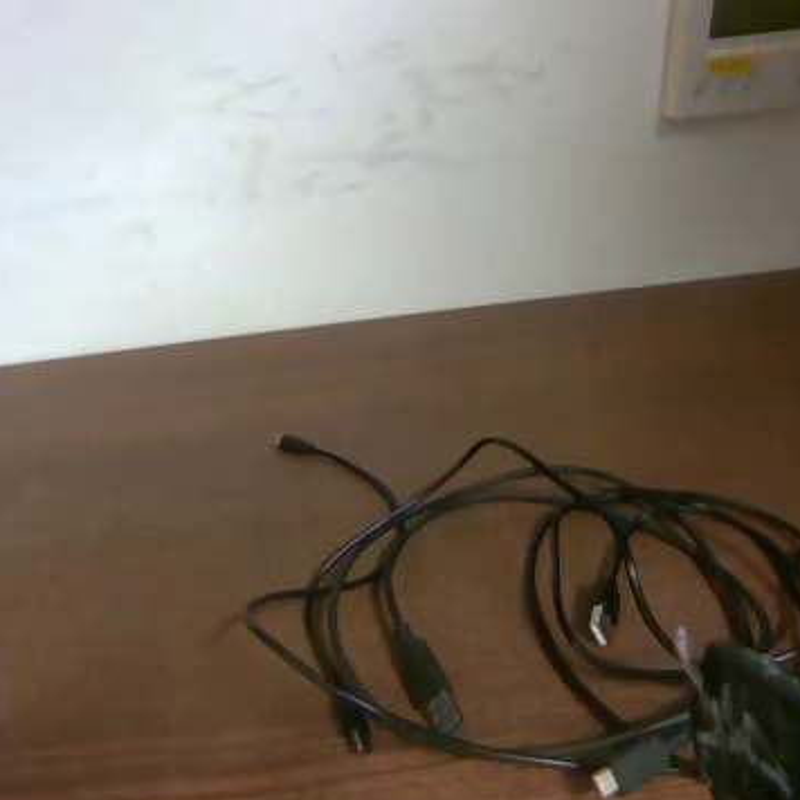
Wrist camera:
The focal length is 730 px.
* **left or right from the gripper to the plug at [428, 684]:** Right
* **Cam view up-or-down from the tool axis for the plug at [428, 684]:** Down
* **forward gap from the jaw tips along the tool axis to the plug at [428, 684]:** 6 in
